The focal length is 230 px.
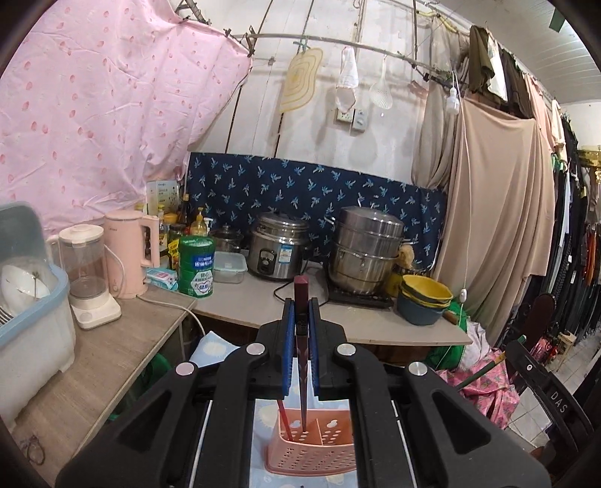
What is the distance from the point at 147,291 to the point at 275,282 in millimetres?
516

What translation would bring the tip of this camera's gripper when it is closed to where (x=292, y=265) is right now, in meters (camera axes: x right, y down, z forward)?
(-0.035, 0.059, 0.839)

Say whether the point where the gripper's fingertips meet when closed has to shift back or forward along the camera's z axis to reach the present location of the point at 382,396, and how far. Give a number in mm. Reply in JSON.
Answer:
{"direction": "back", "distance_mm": 80}

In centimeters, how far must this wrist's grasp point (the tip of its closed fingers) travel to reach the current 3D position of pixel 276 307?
66.8

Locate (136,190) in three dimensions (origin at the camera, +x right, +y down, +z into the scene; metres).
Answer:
(-0.679, -0.219, 0.759)

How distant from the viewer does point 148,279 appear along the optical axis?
655 millimetres

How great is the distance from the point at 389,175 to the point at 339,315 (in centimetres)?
86.8

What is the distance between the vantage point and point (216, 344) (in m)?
0.54

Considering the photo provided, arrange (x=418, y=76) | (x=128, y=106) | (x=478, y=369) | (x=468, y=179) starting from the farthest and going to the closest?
(x=418, y=76) → (x=468, y=179) → (x=478, y=369) → (x=128, y=106)

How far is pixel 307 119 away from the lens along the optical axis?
1151 mm

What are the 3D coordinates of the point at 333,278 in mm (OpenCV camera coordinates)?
(131, 143, 928)

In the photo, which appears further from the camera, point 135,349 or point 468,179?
point 468,179

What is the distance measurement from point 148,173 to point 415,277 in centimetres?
128.7

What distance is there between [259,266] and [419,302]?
64.3cm

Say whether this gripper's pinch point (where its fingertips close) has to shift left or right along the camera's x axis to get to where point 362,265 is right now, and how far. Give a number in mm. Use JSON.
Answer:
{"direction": "right", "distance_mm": 228}

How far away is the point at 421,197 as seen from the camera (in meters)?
1.11

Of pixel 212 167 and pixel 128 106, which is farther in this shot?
pixel 212 167

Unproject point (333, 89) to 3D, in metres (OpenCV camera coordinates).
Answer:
(0.187, -0.880, 1.103)

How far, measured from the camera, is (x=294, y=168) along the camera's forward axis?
1.11 m

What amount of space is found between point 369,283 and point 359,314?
12.7 centimetres

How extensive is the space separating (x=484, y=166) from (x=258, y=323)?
133.1 cm

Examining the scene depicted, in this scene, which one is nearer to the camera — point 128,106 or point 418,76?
point 128,106

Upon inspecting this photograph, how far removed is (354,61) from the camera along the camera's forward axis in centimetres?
85.7

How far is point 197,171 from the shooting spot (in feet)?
3.69

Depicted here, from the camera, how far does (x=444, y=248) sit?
1.06 meters

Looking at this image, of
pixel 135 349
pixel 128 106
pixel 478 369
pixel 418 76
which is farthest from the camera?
pixel 418 76

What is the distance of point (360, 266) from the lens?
84.2cm
